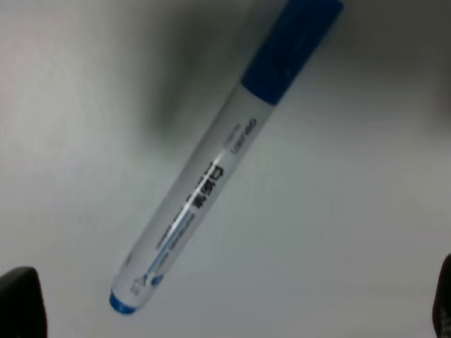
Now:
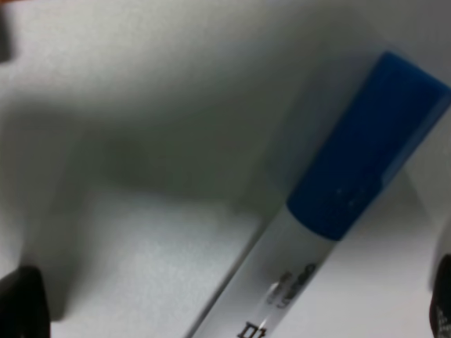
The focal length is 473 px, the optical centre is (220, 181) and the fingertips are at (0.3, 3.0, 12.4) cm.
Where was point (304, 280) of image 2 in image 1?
[249, 131]
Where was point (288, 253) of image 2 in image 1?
[239, 111]
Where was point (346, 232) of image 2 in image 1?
[280, 98]
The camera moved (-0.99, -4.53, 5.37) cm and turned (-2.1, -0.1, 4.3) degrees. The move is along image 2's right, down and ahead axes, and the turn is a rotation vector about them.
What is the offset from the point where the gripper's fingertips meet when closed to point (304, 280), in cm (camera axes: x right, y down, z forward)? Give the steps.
Match in image 1: (249, 131)
Lens distortion: small
Corrected for the turn = (249, 131) rotated by (2.1, 0.1, -4.3) degrees = (245, 111)
Parallax in y = 111 - 280 = -169 px
Pixels from centre = 111 - 181 = -70 px
Depth = (focal length * move down - pixels from centre * move ahead) / parallax = (473 * (-4.53) - (-70) * 5.37) / (-169) = (-2142.69 - (-375.9)) / (-169) = -1766.79 / (-169) = 10.5 cm
Right of the camera = (x - centre x) * depth / focal length = (304 - 220) * 10.5 / 473 = 1.9 cm
Down from the camera = (y - centre y) * depth / focal length = (280 - 181) * 10.5 / 473 = 2.2 cm
Offset = (right, down, depth) - fingertips = (1.9, 2.2, 10.5) - (0.3, 3.0, 12.4) = (1.6, -0.8, -1.9) cm
Between the fingers? maybe
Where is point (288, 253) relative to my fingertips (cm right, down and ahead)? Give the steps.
Match in image 1: (239, 111)
Lens distortion: small
Corrected for the turn = (239, 111) rotated by (2.1, 0.1, -4.3) degrees = (234, 92)
Parallax in y = 92 - 253 = -161 px
Pixels from centre = 92 - 181 = -89 px
Depth = (focal length * move down - pixels from centre * move ahead) / parallax = (473 * (-4.53) - (-89) * 5.37) / (-161) = (-2142.69 - (-477.93)) / (-161) = -1664.76 / (-161) = 10.3 cm
Right of the camera = (x - centre x) * depth / focal length = (288 - 220) * 10.3 / 473 = 1.5 cm
Down from the camera = (y - centre y) * depth / focal length = (253 - 181) * 10.3 / 473 = 1.6 cm
Offset = (right, down, depth) - fingertips = (1.5, 1.6, 10.3) - (0.3, 3.0, 12.4) = (1.2, -1.4, -2.1) cm
Between the fingers? no
